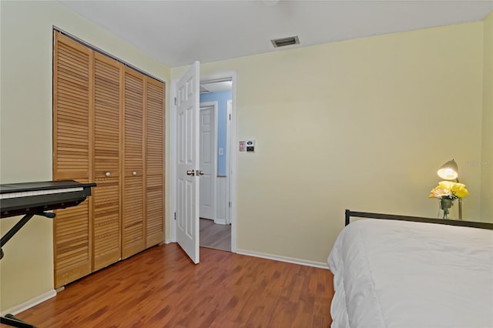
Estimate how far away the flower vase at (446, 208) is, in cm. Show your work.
Endpoints: (447, 197), (443, 218)
Real size ~ 16.3 cm
Size in pixels = sqrt((447 - 443)**2 + (218 - 197)**2) = 21 px
Focal length ~ 240 px
Depth = focal length * real size / size in pixels = 240 * 16.3 / 21 = 186.3 cm
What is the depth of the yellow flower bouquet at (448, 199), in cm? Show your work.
Endpoints: (467, 189), (442, 217)
Real size ~ 28.4 cm
Size in pixels = sqrt((467 - 442)**2 + (217 - 189)**2) = 38 px
Depth = focal length * real size / size in pixels = 240 * 28.4 / 38 = 179.4 cm
